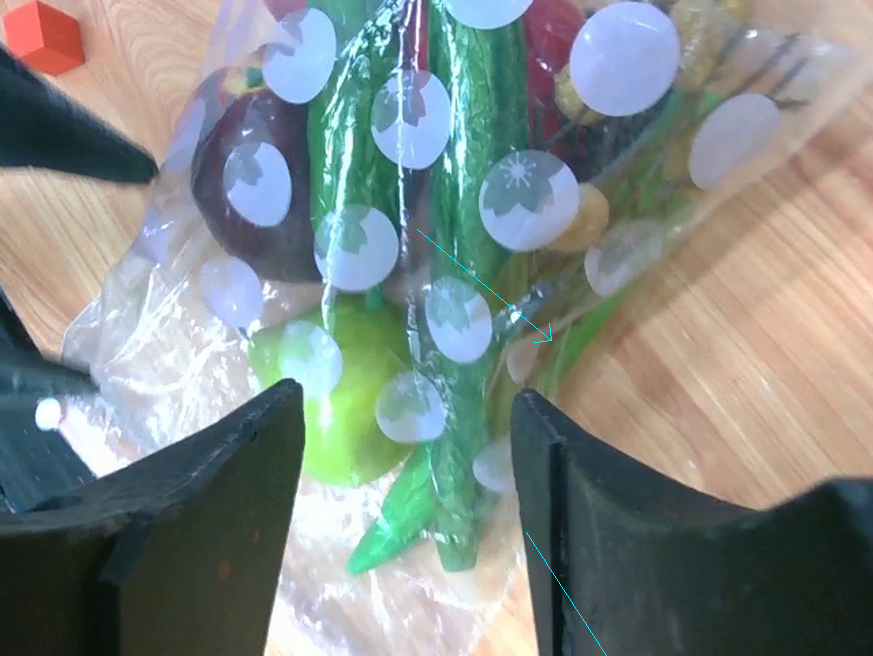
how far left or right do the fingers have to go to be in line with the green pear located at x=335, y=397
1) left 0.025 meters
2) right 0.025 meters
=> 1)
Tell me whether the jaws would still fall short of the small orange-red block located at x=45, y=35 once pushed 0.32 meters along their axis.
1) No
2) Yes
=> 1)
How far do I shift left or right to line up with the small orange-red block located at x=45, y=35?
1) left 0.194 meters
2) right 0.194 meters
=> 1)
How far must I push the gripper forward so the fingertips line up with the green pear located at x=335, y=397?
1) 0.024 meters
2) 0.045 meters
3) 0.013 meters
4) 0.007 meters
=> 1)
